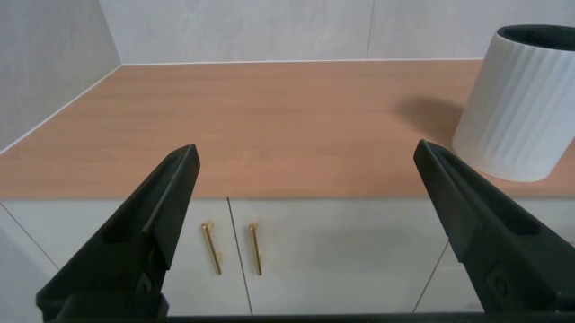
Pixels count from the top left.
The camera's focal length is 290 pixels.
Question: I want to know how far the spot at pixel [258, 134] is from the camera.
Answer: Around 58.2 centimetres.

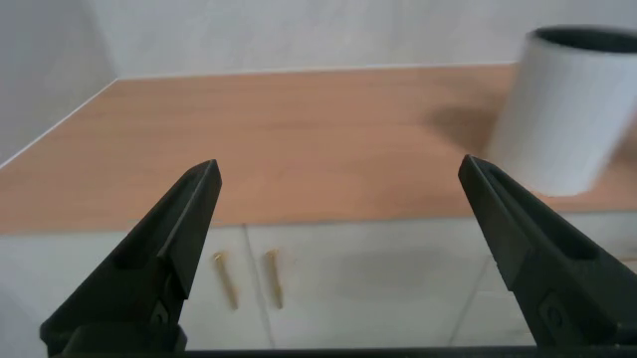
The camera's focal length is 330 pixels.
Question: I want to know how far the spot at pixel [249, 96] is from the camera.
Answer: Around 79.8 centimetres.

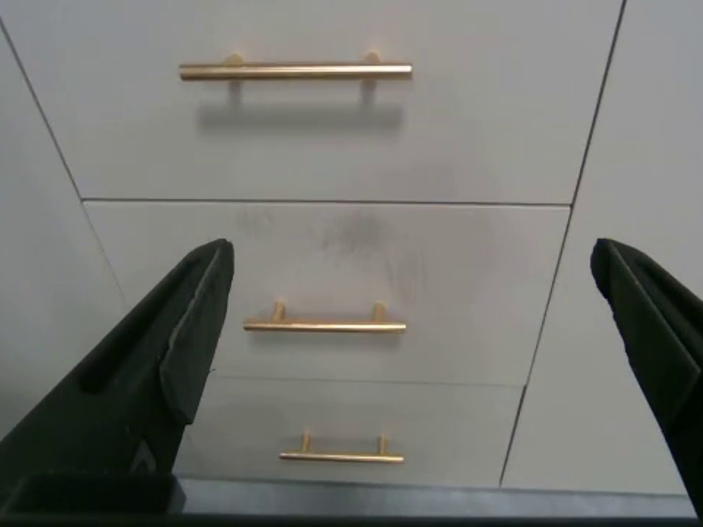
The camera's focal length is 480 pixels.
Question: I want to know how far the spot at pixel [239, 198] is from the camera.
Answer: Around 39.5 centimetres.

